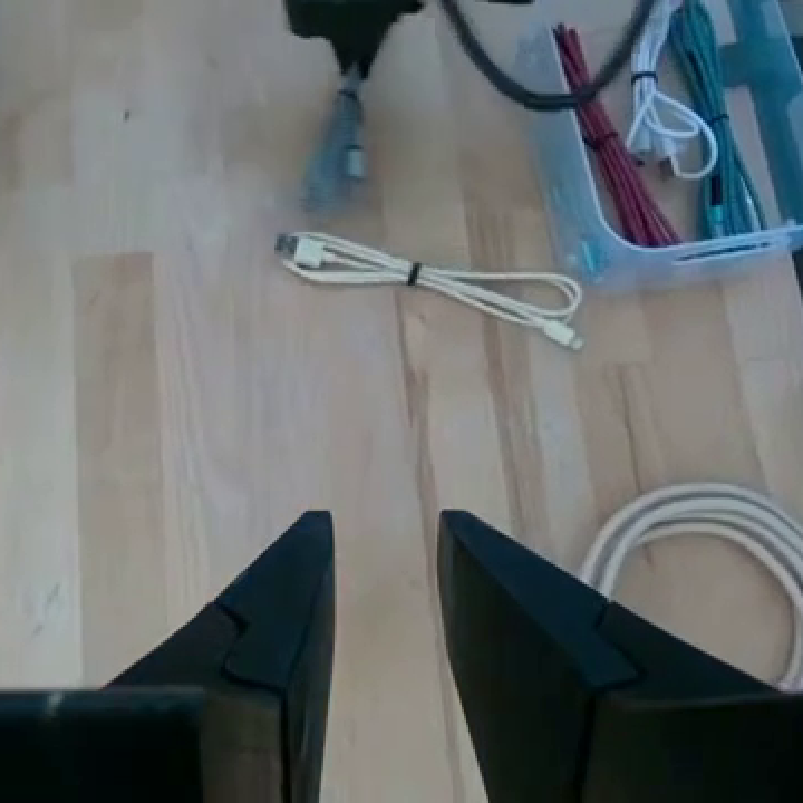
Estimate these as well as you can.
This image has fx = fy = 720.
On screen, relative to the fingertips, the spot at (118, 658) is lower.
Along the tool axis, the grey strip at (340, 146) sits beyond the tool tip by 15 inches.
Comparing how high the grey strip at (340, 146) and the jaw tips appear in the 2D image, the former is higher.
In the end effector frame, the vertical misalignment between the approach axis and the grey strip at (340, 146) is 2 inches up.
